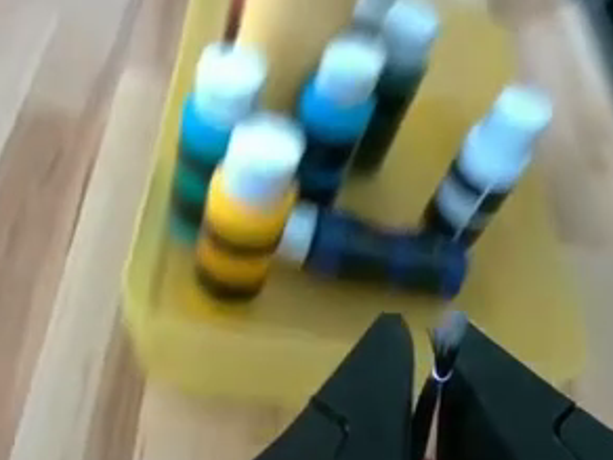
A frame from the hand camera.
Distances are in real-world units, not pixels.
the point at (x=506, y=116)–the point at (x=339, y=3) distance: 9 centimeters
nearest pick (the point at (x=112, y=215), the point at (x=521, y=183)): The point at (x=112, y=215)
depth of the point at (x=47, y=194): 34 centimeters
the point at (x=366, y=301) observed depth: 35 centimeters
the point at (x=362, y=227) camera range: 33 centimeters
depth at the point at (x=506, y=116): 31 centimeters
the point at (x=339, y=3) depth: 30 centimeters
